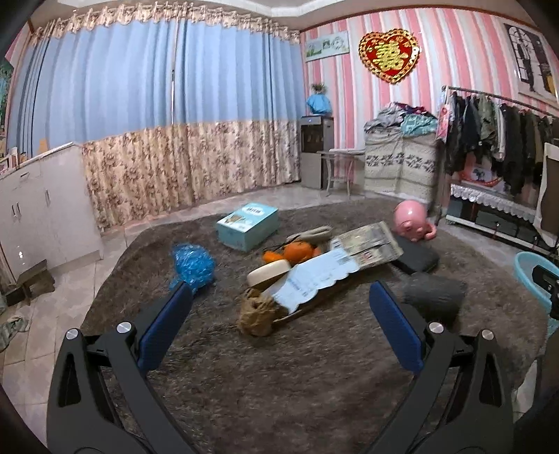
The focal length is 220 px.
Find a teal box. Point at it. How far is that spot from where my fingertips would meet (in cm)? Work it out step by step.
Where the fingertips would meet: pixel (278, 278), depth ≈ 13.1 cm
Teal box: pixel (248, 226), depth ≈ 38.0 cm
Ahead = object depth - fingertip depth = 38.0 - 13.1 = 24.9 cm
Right of the fingertips ≈ -5.4 cm
Down from the fingertips ≈ -2.7 cm
Straight-line distance = √(ahead² + right² + down²) = √(24.9² + (-5.4)² + (-2.7)²) = 25.6 cm
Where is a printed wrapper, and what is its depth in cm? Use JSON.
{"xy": [370, 241], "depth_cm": 32.6}
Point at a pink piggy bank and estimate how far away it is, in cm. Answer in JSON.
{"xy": [412, 220], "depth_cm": 37.4}
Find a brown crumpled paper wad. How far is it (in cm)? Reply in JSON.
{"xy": [257, 312], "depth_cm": 20.9}
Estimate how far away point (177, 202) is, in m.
2.190
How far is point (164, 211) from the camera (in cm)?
211.6
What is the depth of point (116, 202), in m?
1.710
